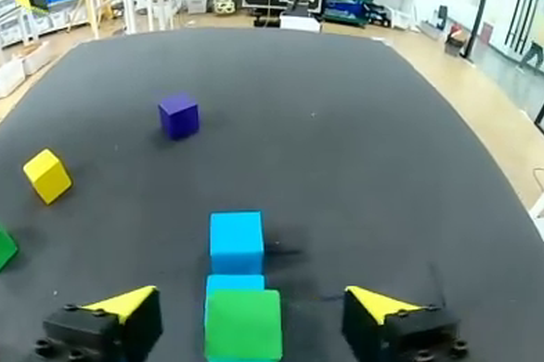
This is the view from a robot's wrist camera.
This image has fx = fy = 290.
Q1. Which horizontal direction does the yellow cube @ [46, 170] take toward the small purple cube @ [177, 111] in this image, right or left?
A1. Right

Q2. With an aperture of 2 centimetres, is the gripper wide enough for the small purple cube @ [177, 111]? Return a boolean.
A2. False

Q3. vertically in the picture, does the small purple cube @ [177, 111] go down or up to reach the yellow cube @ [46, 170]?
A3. Down

